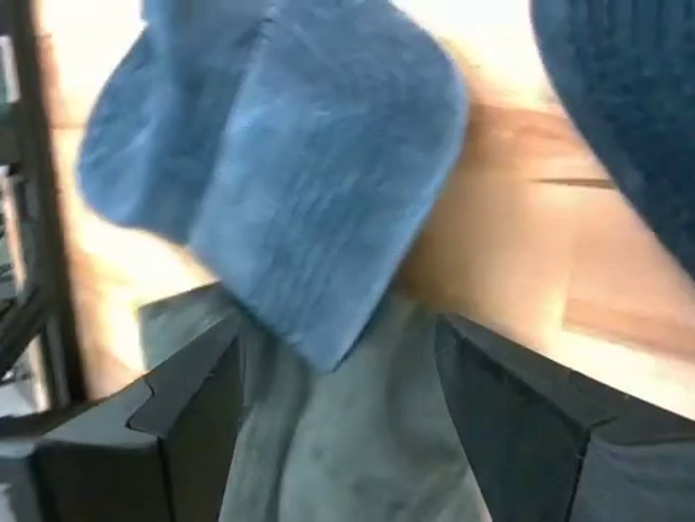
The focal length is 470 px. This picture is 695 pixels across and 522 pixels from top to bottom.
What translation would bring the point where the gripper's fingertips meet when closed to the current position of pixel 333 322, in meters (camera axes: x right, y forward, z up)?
(-0.005, 0.037, -0.001)

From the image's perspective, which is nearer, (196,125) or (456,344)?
(456,344)

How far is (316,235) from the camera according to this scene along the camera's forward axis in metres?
0.143

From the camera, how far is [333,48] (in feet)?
0.457

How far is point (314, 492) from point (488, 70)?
0.473ft

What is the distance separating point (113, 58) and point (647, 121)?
28.7 centimetres

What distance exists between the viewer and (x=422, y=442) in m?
0.148

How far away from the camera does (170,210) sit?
176 mm

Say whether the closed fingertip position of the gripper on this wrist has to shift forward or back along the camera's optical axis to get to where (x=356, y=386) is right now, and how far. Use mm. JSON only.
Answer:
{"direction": "forward", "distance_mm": 37}

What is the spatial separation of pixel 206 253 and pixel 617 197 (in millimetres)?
131

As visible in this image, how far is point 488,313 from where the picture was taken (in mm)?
160

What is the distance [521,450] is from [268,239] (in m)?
0.100

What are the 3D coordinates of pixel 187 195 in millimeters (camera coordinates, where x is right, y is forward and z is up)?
(-60, 172, 25)

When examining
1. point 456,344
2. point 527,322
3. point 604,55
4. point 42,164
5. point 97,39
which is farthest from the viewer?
point 42,164

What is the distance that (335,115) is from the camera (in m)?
0.136

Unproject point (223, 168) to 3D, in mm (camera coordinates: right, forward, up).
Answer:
(-42, 158, 31)

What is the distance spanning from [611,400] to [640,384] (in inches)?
3.18

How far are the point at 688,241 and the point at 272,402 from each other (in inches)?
5.95

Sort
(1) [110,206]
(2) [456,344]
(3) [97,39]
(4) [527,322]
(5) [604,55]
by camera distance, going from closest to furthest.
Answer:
1. (2) [456,344]
2. (5) [604,55]
3. (4) [527,322]
4. (1) [110,206]
5. (3) [97,39]

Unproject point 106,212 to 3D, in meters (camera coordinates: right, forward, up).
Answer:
(-0.104, 0.194, 0.021)

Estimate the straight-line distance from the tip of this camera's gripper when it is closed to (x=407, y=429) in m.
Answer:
0.053

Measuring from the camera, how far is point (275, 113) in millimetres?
144

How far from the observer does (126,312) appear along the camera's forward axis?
34.7cm

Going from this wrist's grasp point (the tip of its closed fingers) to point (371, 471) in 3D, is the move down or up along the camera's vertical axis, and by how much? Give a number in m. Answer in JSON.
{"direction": "down", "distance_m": 0.047}

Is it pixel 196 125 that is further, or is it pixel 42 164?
pixel 42 164

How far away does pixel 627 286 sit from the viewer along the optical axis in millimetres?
134
